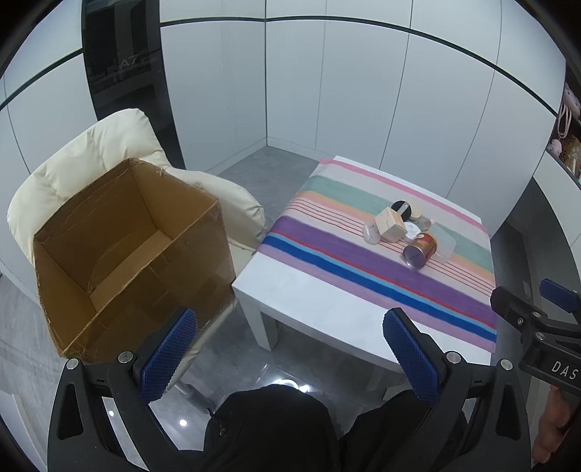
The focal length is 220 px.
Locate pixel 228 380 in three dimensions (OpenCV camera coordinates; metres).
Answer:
(-0.208, 0.465, 0.646)

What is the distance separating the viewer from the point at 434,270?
1.328 ft

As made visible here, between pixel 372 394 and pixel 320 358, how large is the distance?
0.241m

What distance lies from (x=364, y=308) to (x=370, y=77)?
3.910ft

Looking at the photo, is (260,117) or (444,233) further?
(260,117)

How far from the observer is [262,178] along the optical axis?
135.9 cm

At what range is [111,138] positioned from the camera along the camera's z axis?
1.330ft

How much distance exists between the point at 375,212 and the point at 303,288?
10.72 inches

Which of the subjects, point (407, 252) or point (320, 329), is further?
point (407, 252)

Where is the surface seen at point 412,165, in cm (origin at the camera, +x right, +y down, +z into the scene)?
(73.3, -47.9, 111.4)

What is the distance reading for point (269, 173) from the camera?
1399mm

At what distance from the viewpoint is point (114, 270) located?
0.416m

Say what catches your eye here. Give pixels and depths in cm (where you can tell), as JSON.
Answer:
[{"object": "open cardboard box", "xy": [131, 251], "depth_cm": 45.0}, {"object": "cream chair", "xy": [91, 160]}]

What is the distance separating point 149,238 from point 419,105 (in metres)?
1.314

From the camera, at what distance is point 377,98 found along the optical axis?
37.82 inches

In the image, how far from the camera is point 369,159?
49.83 inches

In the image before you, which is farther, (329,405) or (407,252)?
(329,405)

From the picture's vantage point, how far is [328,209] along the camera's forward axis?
507mm
